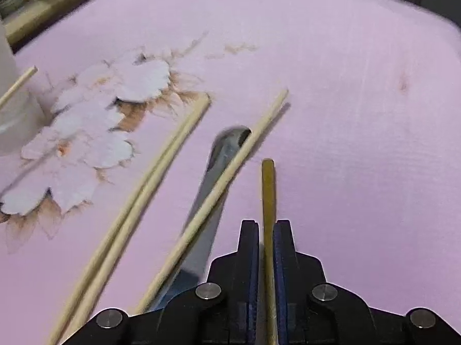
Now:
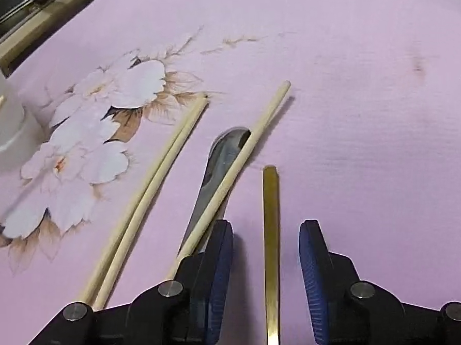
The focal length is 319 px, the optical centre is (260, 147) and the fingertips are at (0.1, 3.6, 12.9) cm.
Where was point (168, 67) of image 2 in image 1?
[172, 66]
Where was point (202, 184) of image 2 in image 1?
[204, 175]
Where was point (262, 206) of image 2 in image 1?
[259, 198]
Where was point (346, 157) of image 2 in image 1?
[337, 159]
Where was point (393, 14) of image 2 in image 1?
[382, 35]
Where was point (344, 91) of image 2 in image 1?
[337, 101]
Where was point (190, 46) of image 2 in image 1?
[194, 49]
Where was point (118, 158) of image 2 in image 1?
[122, 146]
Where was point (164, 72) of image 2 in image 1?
[168, 71]
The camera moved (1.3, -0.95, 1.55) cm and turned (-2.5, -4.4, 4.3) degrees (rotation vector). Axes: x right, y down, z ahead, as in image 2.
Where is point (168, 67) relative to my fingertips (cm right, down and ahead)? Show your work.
Same point in image 1: (172, 66)
Lens distortion: small
Without the rotation = (172, 66) rotated by (2.5, 4.4, -4.3) degrees = (191, 59)
Disparity in x = 191 − 168 = 23 px
Pixels from centre = 191 − 260 = -69 px
Depth = (focal length × move right − pixels from centre × move ahead) ÷ disparity = (319 × 1.3 − (-69) × 1.55) ÷ 23 = (414.7 − (-106.95)) ÷ 23 = 521.65 ÷ 23 = 22.7 cm
Right of the camera ≈ -6.9 cm
Down from the camera ≈ -6.0 cm
Offset = (right, down, depth) − fingertips = (-6.9, -6.0, 22.7) − (0.1, 3.6, 12.9) = (-7.0, -9.6, 9.8) cm
Is that point where the fingertips would close? no
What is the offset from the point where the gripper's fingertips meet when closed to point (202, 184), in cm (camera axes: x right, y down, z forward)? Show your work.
Same point in image 1: (204, 175)
Lens distortion: small
Without the rotation = (204, 175) rotated by (2.5, 4.4, -4.3) degrees = (231, 164)
Disparity in x = 231 − 202 = 29 px
Pixels from centre = 231 − 260 = -29 px
Depth = (focal length × move right − pixels from centre × move ahead) ÷ disparity = (319 × 1.3 − (-29) × 1.55) ÷ 29 = (414.7 − (-44.95)) ÷ 29 = 459.65 ÷ 29 = 15.8 cm
Right of the camera = (x − centre x) × depth ÷ focal length = (202 − 260) × 15.8 ÷ 319 = -2.9 cm
Down from the camera = (y − centre y) × depth ÷ focal length = (184 − 147) × 15.8 ÷ 319 = 1.8 cm
Offset = (right, down, depth) − fingertips = (-2.9, 1.8, 15.8) − (0.1, 3.6, 12.9) = (-3.0, -1.8, 2.9) cm
Is that point where the fingertips would close? no
